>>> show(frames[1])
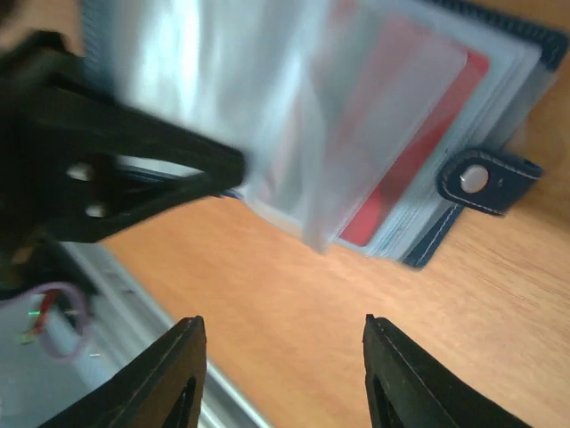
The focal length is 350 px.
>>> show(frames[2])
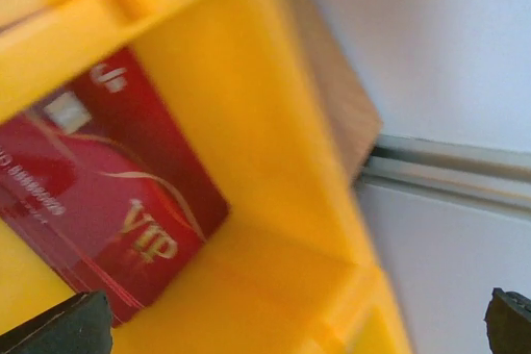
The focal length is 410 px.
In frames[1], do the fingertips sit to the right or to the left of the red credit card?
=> left
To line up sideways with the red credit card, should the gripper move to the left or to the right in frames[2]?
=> left
